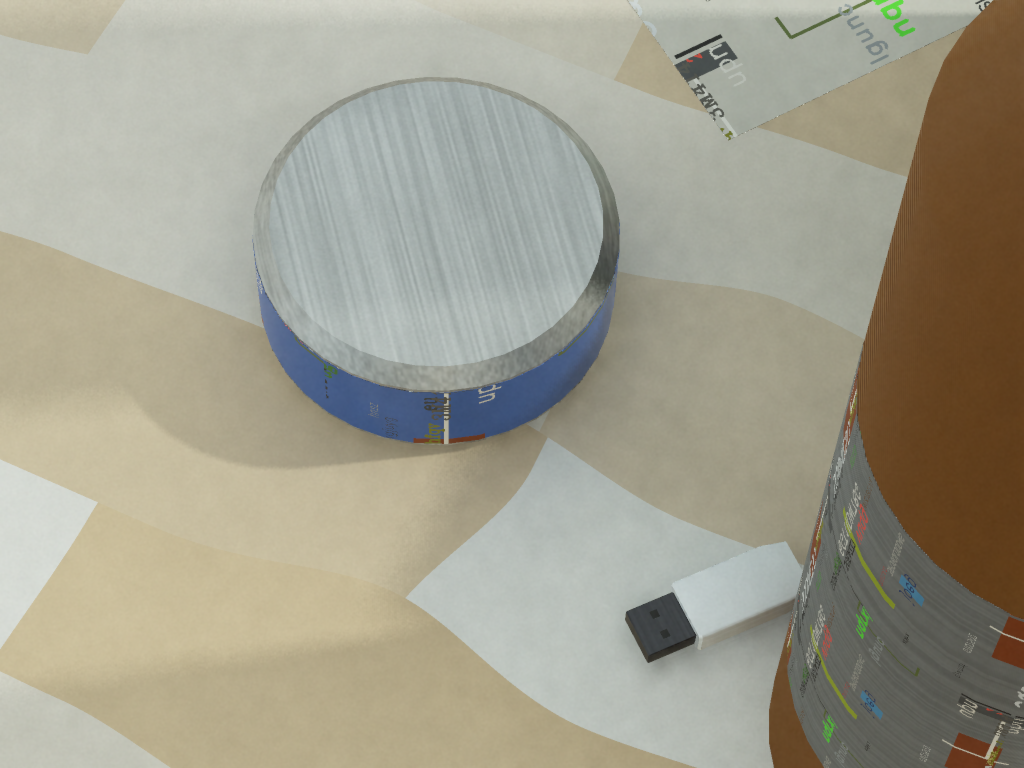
> I want to know how far the can at (436, 260) is from the camera.
0.654 m.
> I need the actual distance from the point at (417, 342) to the USB stick at (718, 602), not the on-screen one.
0.089 m.
> Does the USB stick at (718, 602) sit beyond the 1 m mark from the camera? Yes or no?
No.
